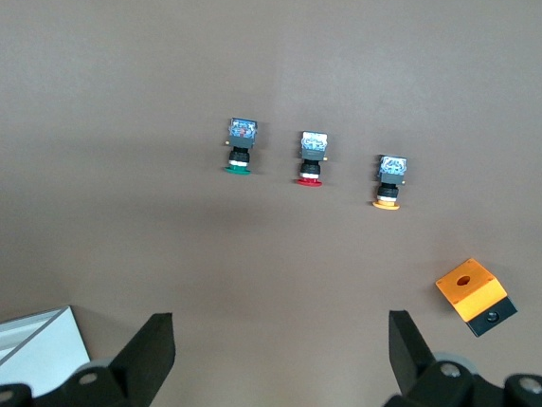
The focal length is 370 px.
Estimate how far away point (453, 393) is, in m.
0.094
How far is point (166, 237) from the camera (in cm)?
56.7
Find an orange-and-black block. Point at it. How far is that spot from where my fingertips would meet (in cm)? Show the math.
Where the fingertips would meet: at (281, 318), depth: about 16.4 cm
Orange-and-black block: at (470, 287), depth: about 52.6 cm
Forward = object depth - fingertip depth = 52.6 - 16.4 = 36.2 cm
Right of the fingertips: about 24.9 cm
Down from the fingertips: about 8.9 cm
Total distance = sqrt(forward^2 + right^2 + down^2) = sqrt(36.2^2 + 24.9^2 + 8.9^2) = 44.8 cm
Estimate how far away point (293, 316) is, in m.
0.596
